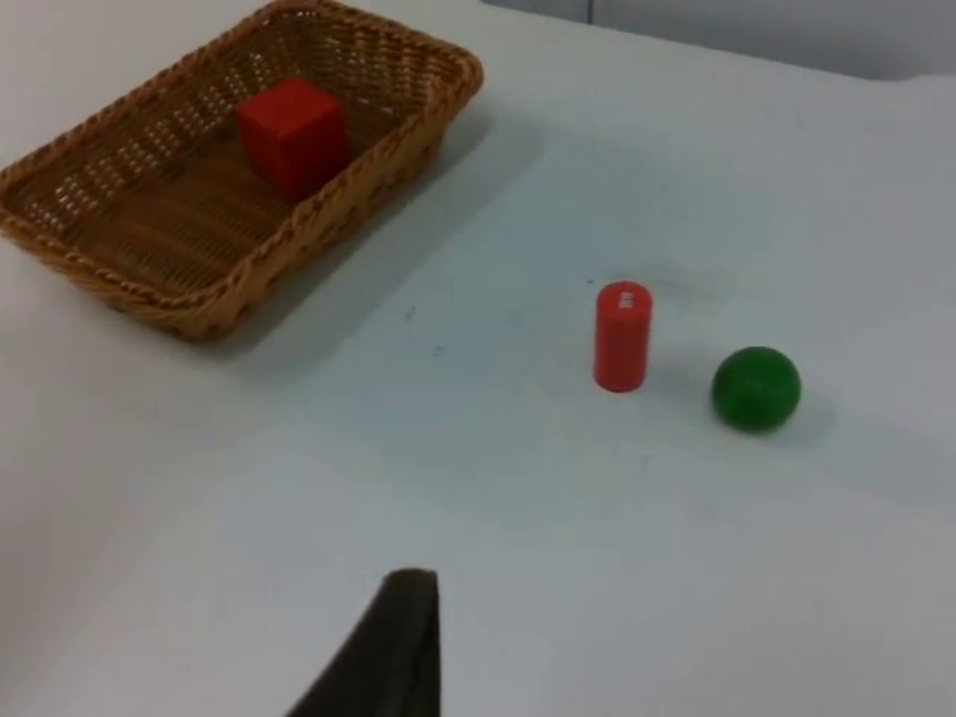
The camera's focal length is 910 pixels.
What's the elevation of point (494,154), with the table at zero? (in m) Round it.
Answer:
0.00
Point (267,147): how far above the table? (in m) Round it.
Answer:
0.05
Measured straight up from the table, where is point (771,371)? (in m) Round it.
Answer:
0.04
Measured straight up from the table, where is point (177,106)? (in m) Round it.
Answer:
0.05
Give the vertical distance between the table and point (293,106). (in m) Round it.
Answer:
0.07
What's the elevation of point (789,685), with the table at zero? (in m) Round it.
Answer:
0.00
